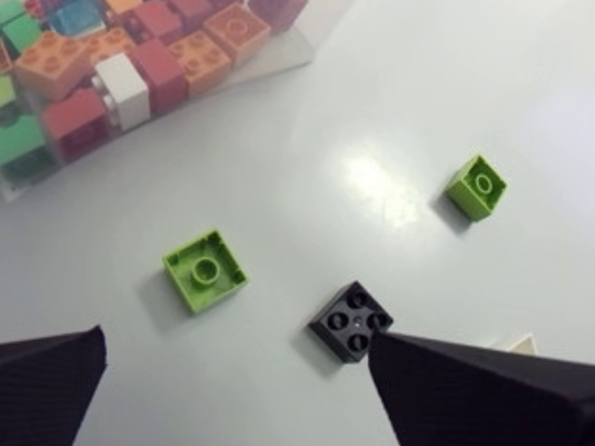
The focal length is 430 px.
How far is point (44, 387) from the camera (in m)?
0.076
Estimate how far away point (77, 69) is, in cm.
17.0
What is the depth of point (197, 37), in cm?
19.5
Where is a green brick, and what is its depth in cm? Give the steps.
Pixel: (205, 271)
Edges: (175, 287), (232, 255)
Apparent size = √((232 - 175)² + (287 - 255)²) = 65 px
True size ≈ 3.3 cm
Distance from the camera = focal length × true size / apparent size = 430 × 3.3 / 65 = 21.8 cm
